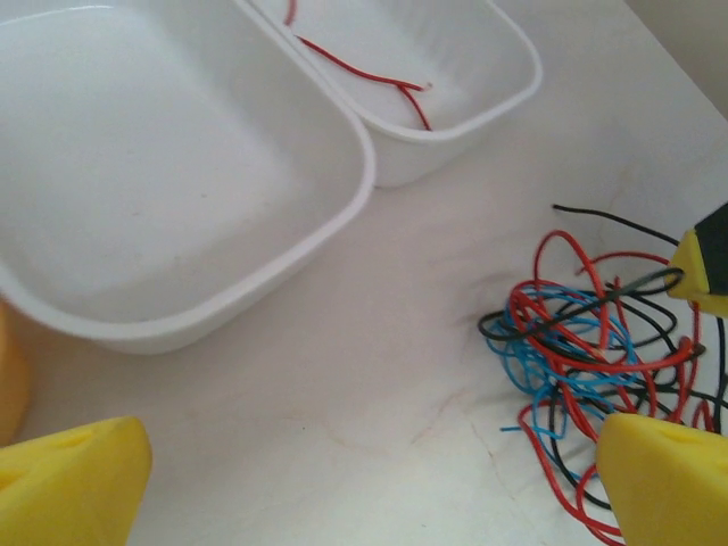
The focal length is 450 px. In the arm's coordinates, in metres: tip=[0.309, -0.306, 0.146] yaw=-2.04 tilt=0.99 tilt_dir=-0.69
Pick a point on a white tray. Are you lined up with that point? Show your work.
White tray: pixel (180, 159)
Spot straight below the gripper: (283, 482)
Offset right in the image ~ -0.075 m
Offset up in the image ~ 0.165 m
Image right, in the arm's axes = (cos(yaw), sin(yaw)) = (cos(-2.04), sin(-2.04)) = (-0.452, -0.892)
Image up, in the arm's axes = (-sin(yaw), cos(yaw)) = (0.892, -0.452)
Move = offset right * image right + offset up * image up = -0.075 * (-0.452, -0.892) + 0.165 * (0.892, -0.452) = (0.181, -0.008) m
Target = tip + move = (0.309, -0.306) + (0.181, -0.008) = (0.490, -0.314) m
Length of the move = sqrt(0.181**2 + (-0.008)**2) = 0.181 m
Lined up (within 0.02 m)? 0.181 >= 0.02, so no
